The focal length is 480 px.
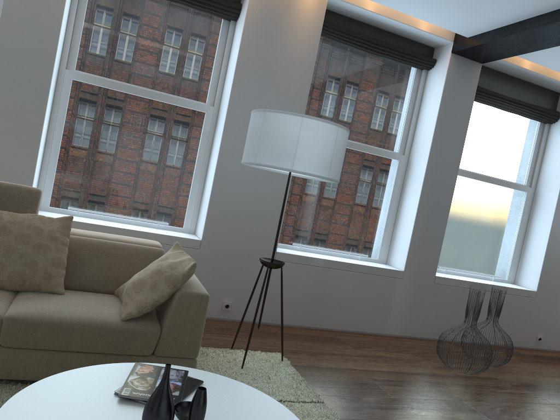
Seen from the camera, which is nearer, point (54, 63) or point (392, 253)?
point (54, 63)

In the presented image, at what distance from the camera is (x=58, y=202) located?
13.2ft

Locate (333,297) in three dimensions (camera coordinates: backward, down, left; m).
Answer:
(-4.65, 0.84, -0.51)

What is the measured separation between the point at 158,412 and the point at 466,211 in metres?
4.73

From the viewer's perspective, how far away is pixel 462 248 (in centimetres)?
553

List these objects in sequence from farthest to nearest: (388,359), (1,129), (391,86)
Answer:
(391,86)
(388,359)
(1,129)

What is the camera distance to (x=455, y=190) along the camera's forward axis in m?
5.40

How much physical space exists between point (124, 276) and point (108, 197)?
1.32 m

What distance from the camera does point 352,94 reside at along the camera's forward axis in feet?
16.0

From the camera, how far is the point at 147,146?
4.23 m

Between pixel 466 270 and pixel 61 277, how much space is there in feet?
14.5

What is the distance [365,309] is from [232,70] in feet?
8.50

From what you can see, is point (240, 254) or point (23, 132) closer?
point (23, 132)

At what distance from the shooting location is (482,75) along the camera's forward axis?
17.4 ft

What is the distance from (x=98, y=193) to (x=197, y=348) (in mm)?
2011

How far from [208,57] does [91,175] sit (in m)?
1.46

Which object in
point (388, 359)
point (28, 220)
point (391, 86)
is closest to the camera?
point (28, 220)

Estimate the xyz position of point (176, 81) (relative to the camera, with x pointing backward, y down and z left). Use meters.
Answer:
(-4.29, -1.14, 0.91)

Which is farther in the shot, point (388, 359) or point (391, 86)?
point (391, 86)

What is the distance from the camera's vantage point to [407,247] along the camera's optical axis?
193 inches

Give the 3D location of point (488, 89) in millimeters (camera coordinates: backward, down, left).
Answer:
(-5326, -1324, -2285)

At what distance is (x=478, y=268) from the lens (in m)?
5.64

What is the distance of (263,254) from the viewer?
4.35 m
